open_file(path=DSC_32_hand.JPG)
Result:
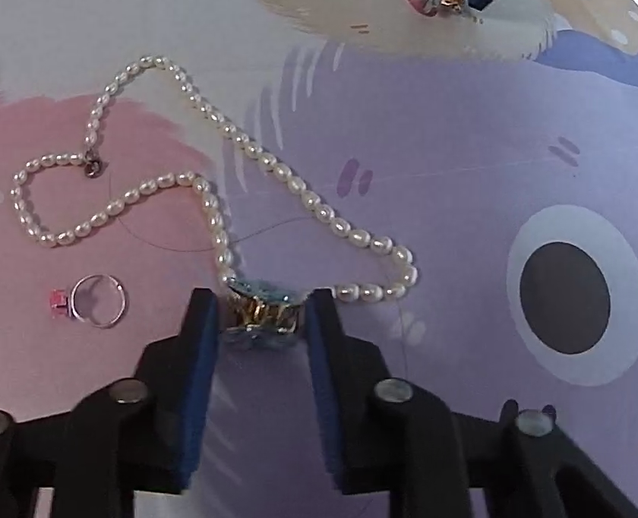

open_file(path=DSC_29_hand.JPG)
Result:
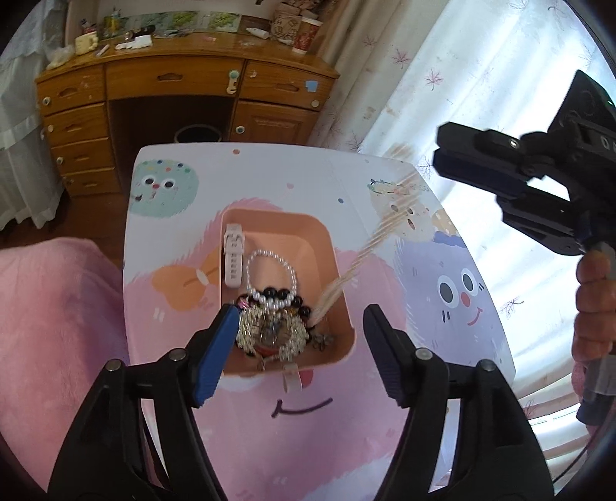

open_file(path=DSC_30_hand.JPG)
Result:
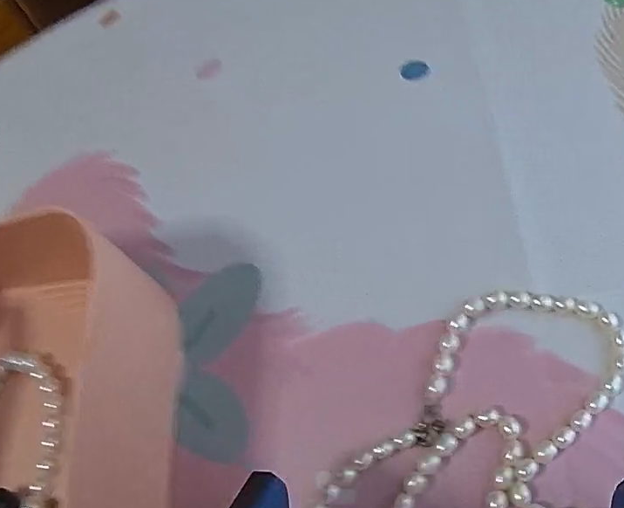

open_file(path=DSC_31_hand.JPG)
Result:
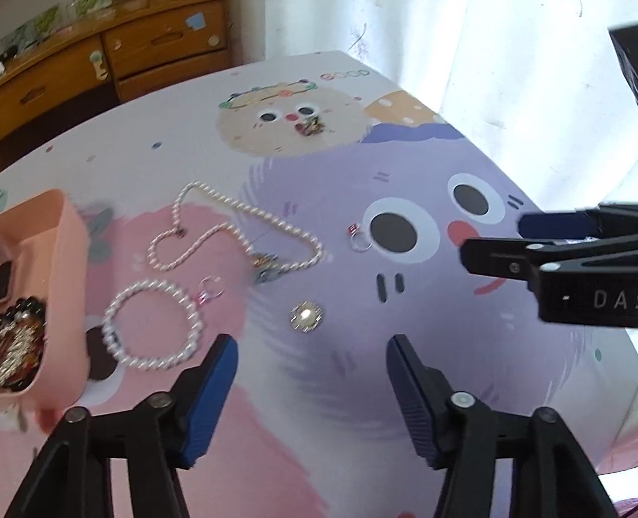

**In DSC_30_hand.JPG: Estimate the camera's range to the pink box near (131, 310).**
roughly 0.142 m

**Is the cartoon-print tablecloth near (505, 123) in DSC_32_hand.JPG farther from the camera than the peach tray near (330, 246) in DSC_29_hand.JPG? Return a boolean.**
false

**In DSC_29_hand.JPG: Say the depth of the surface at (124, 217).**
roughly 0.874 m

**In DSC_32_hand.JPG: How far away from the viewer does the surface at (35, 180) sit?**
roughly 0.143 m

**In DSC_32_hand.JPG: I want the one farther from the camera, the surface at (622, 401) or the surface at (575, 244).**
the surface at (575, 244)

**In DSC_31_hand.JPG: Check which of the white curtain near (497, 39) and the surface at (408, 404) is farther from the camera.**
the white curtain near (497, 39)

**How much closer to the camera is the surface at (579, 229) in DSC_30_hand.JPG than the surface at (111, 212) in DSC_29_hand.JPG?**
0.707 m

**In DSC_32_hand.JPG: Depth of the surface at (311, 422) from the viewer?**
roughly 0.127 m

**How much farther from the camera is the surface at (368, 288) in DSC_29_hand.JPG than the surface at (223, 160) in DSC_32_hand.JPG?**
0.168 m

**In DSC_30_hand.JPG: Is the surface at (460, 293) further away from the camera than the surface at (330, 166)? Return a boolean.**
false

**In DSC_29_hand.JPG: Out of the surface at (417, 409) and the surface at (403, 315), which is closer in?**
the surface at (417, 409)

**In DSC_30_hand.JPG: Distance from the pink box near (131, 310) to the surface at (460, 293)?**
roughly 0.093 m

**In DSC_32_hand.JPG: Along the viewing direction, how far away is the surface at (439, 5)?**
roughly 0.203 m

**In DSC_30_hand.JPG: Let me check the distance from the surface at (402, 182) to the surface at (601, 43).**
roughly 0.103 m

